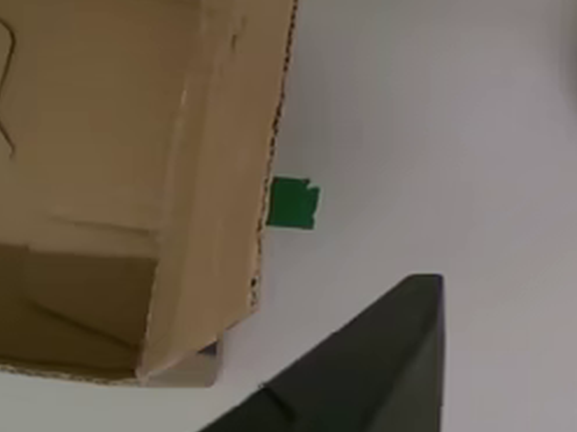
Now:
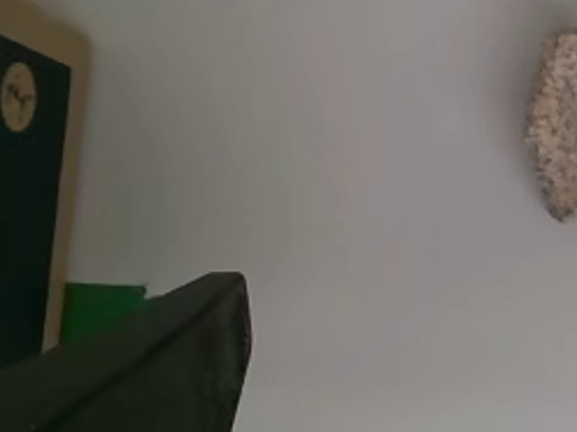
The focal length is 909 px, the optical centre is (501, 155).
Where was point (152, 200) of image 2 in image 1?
[318, 121]
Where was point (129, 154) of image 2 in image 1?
[304, 89]
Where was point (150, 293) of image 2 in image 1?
[313, 184]
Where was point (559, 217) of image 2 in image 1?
out of view
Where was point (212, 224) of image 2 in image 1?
[360, 138]
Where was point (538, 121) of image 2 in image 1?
out of view
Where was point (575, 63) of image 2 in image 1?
out of view
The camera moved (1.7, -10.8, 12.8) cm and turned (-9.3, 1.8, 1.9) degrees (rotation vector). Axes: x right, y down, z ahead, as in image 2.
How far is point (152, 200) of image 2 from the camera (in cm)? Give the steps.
In image 1: (318, 121)
Lens distortion: small
Corrected for the turn = (318, 121) rotated by (9.3, -1.8, -1.9) degrees = (281, -23)
Parallax in y = -23 − 200 = -223 px
Pixels from centre = -23 − 155 = -178 px
Depth = (focal length × move down − pixels from centre × move ahead) ÷ parallax = (909 × (-10.8) − (-178) × 12.8) ÷ (-223) = (-9817.2 − (-2278.4)) ÷ (-223) = -7538.8 ÷ (-223) = 33.8 cm
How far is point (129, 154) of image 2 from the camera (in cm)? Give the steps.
In image 1: (304, 89)
Lens distortion: small
Corrected for the turn = (304, 89) rotated by (9.3, -1.8, -1.9) degrees = (264, -56)
Parallax in y = -56 − 154 = -210 px
Pixels from centre = -56 − 155 = -211 px
Depth = (focal length × move down − pixels from centre × move ahead) ÷ parallax = (909 × (-10.8) − (-211) × 12.8) ÷ (-210) = (-9817.2 − (-2700.8)) ÷ (-210) = -7116.4 ÷ (-210) = 33.9 cm
